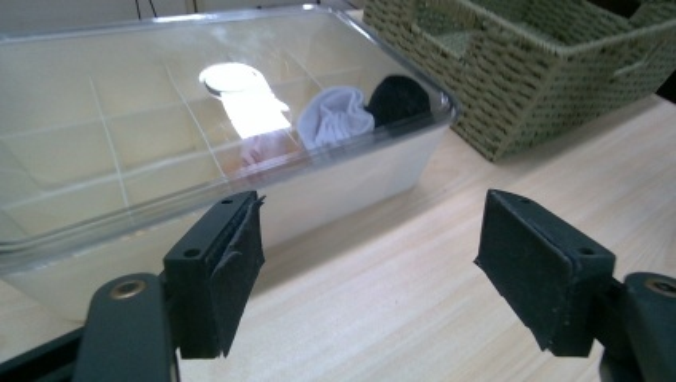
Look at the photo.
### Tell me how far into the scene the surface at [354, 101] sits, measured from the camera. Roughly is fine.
Somewhere near 25 centimetres.

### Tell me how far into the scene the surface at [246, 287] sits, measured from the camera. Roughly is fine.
Somewhere near 8 centimetres.

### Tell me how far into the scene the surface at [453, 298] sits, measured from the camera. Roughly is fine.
Somewhere near 24 centimetres.

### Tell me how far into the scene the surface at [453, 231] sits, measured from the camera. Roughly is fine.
Somewhere near 28 centimetres.

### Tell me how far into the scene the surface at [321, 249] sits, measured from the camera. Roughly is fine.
Somewhere near 25 centimetres.

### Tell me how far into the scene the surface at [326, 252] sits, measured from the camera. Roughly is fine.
Somewhere near 25 centimetres.

